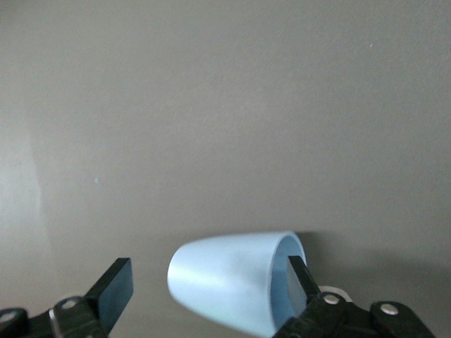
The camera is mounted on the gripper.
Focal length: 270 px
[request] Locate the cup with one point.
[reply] (x=225, y=282)
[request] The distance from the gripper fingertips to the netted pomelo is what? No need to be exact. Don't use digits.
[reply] Netted pomelo not found
